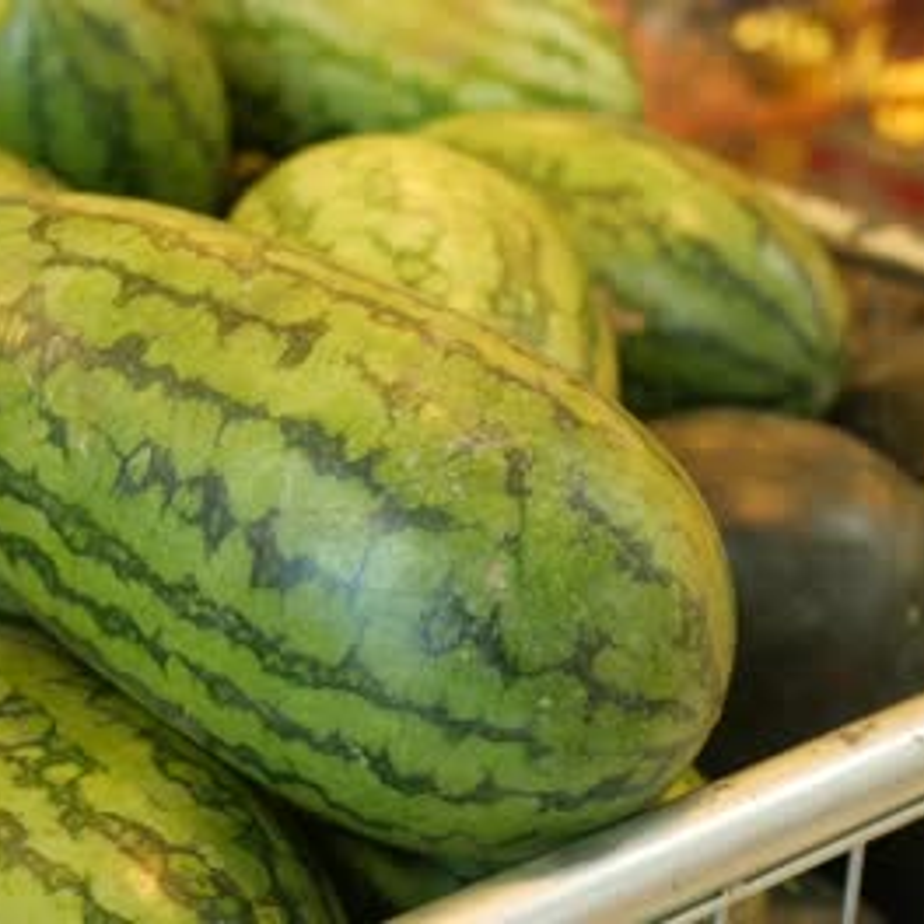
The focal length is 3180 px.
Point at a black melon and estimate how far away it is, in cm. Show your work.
Pixel: (817, 575)
Edges: (771, 414), (855, 715)
Size in the image = √((855 − 771)² + (715 − 414)²) = 313 px
Physical size ≈ 14.8 cm
Distance from the camera = focal length × physical size / size in the image = 3180 × 14.8 / 313 = 150.4 cm
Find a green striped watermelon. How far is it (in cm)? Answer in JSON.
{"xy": [309, 519], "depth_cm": 120.6}
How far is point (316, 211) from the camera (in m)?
1.537
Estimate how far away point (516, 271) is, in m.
1.489
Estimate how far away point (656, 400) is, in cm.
165.0
